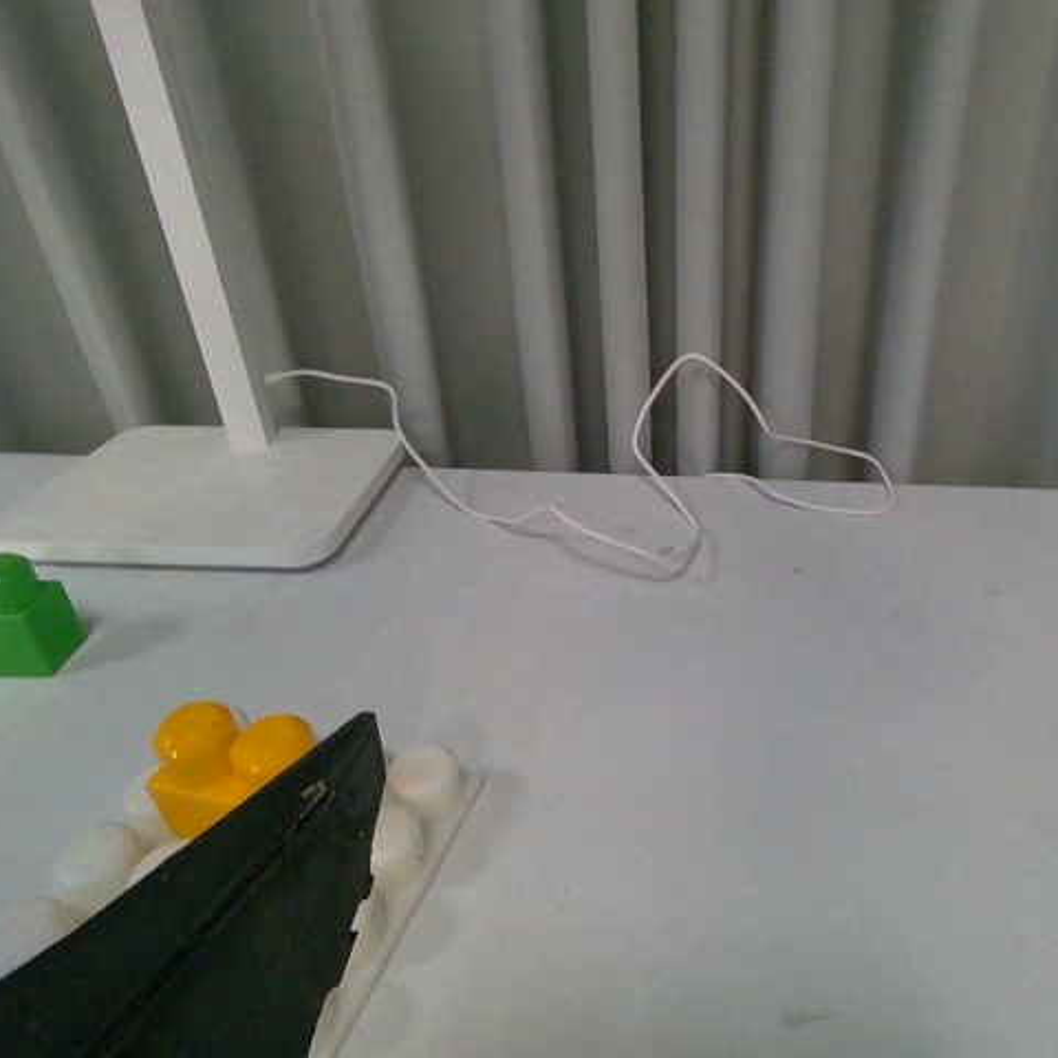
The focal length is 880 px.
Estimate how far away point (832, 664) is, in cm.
41.5
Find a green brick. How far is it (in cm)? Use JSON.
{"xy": [14, 622], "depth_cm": 40.2}
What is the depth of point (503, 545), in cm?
51.1
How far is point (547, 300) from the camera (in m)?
0.563
